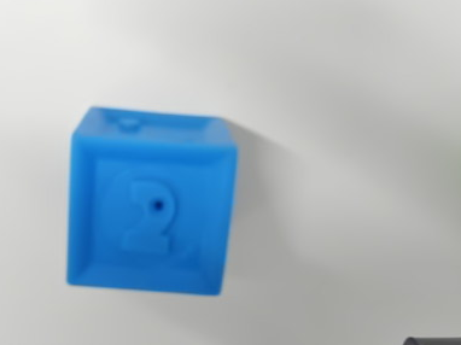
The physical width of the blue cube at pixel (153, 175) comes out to 52 mm.
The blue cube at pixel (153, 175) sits 198 mm from the camera.
